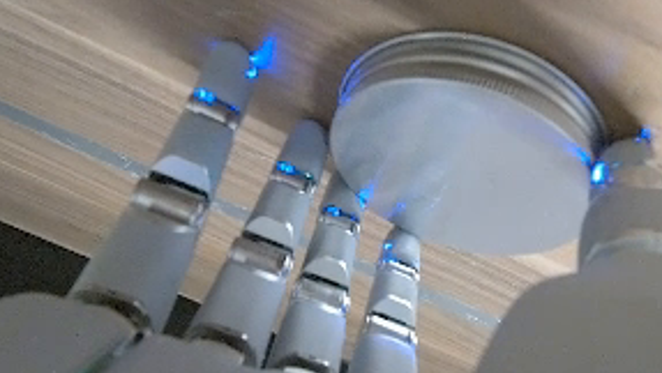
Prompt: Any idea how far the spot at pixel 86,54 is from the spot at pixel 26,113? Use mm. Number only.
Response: 71

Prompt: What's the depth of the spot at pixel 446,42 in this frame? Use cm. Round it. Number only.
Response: 11

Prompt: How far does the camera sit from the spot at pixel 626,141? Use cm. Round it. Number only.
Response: 11

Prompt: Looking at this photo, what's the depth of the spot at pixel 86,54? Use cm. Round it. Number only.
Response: 18

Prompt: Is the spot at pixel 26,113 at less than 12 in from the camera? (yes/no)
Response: yes

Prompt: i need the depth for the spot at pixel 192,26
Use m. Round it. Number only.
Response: 0.15

